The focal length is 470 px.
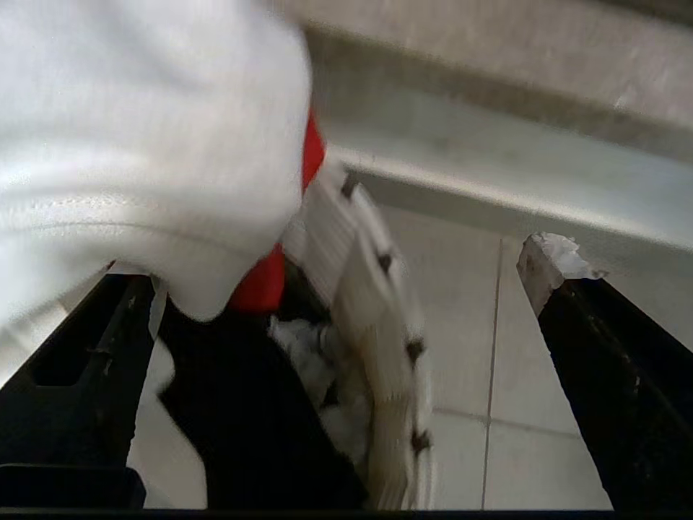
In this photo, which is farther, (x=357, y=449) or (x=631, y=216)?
(x=631, y=216)

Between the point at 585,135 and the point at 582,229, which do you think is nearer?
the point at 585,135

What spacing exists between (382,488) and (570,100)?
11.70 inches

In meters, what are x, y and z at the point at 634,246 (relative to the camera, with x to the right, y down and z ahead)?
(0.338, -0.016, 0.580)

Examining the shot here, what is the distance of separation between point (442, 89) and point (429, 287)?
264 millimetres

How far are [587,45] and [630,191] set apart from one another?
0.189 m

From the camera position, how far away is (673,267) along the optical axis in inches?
23.89

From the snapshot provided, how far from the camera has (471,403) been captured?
21.58 inches

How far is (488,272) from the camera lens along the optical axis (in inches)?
23.14

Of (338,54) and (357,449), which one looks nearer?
(357,449)

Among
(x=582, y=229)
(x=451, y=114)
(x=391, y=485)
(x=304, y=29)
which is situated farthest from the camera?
(x=582, y=229)

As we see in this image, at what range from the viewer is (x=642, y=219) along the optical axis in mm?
530

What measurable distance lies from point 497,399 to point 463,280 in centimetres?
14.1

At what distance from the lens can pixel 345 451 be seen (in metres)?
0.213

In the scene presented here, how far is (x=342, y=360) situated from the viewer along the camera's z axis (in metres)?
0.268

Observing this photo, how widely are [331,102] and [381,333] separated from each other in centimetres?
28.4

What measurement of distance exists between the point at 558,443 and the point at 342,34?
0.493 meters

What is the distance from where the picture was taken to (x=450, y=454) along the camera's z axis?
1.739 ft

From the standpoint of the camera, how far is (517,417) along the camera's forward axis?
55.4 centimetres

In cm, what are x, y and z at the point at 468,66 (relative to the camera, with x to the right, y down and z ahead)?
(8.4, -13.5, 33.6)

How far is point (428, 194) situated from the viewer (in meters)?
0.543

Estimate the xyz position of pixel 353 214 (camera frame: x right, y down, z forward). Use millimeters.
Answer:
(3, -20, 206)

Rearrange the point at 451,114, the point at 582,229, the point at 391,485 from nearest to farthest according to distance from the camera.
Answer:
1. the point at 391,485
2. the point at 451,114
3. the point at 582,229
